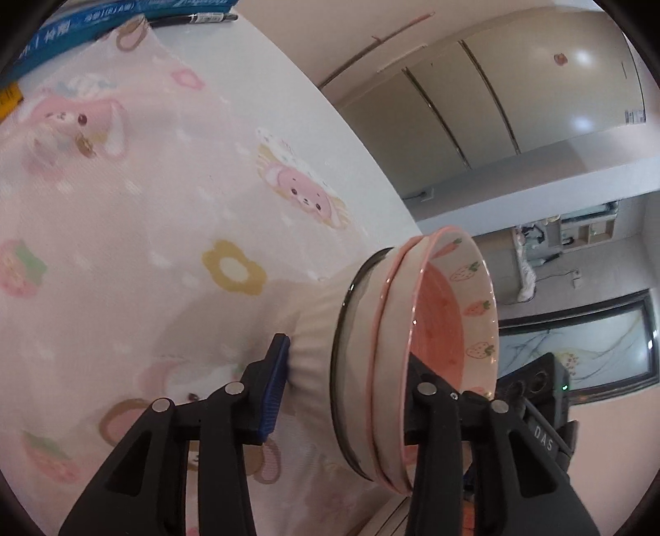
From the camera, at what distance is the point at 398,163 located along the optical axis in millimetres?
987

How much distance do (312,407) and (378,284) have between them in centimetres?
5.3

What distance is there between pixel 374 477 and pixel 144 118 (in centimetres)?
19.5

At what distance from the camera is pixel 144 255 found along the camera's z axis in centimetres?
8.8

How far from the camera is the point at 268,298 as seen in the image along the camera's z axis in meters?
0.132

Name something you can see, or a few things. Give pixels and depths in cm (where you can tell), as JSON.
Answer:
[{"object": "blue books", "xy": [62, 32]}, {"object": "pink cartoon tablecloth", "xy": [136, 230], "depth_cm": 8.6}]

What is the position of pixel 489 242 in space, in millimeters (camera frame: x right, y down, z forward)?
(976, -201, 1314)

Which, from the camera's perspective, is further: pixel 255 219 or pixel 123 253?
pixel 255 219

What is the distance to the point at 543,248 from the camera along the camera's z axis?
1.551m

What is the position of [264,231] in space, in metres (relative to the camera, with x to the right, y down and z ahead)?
(-0.036, -0.025, 0.137)

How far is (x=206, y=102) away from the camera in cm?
11.7

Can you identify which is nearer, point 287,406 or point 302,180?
point 287,406

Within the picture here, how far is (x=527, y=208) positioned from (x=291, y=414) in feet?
4.649

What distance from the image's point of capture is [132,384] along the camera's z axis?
0.073 meters

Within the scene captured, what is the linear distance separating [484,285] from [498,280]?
177.8cm

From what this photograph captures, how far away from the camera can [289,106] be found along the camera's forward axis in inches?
6.68

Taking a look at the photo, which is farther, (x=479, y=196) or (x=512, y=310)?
(x=512, y=310)

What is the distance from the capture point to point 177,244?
100 millimetres
